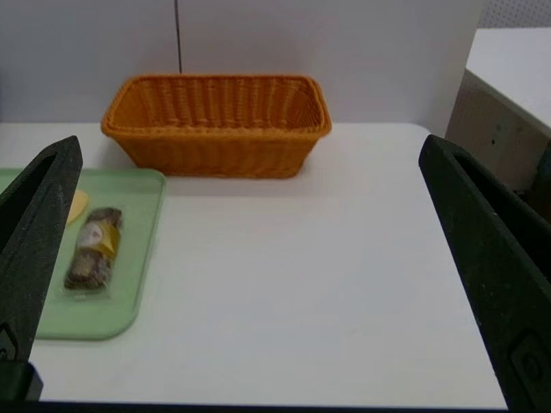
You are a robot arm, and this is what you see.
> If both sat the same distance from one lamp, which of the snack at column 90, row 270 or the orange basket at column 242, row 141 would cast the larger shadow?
The orange basket.
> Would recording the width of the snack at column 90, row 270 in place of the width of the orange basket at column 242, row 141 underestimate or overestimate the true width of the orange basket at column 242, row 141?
Underestimate.
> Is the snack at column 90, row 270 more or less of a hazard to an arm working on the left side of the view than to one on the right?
More.
